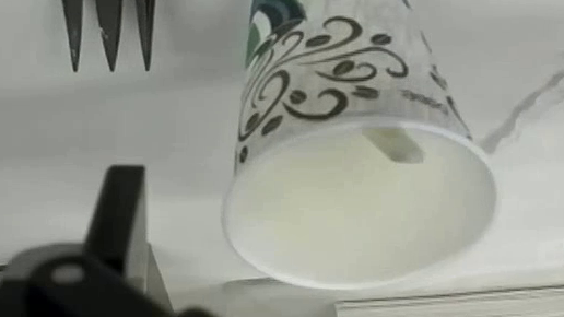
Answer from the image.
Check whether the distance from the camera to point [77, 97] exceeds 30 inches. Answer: No
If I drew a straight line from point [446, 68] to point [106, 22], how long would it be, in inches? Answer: 6.2
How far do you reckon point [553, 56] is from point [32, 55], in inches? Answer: 9.3
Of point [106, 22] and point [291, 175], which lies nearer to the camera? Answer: point [291, 175]
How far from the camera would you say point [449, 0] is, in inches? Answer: 13.6
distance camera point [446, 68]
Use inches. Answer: 14.9
